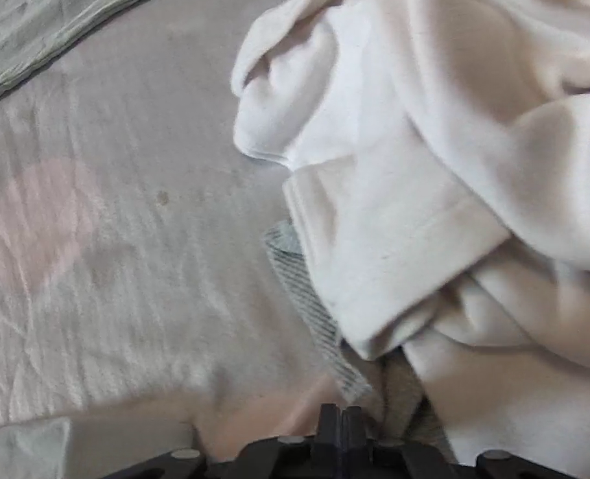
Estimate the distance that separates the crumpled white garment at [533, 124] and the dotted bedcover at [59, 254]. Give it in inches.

~8.3 in

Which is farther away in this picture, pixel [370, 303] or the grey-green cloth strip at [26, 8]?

The grey-green cloth strip at [26, 8] is more distant.

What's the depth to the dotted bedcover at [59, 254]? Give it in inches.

Roughly 8.7 in.

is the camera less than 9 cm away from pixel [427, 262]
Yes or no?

no

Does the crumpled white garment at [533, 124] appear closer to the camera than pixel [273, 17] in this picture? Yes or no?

yes

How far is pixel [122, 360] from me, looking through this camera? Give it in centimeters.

19.4 cm or so.

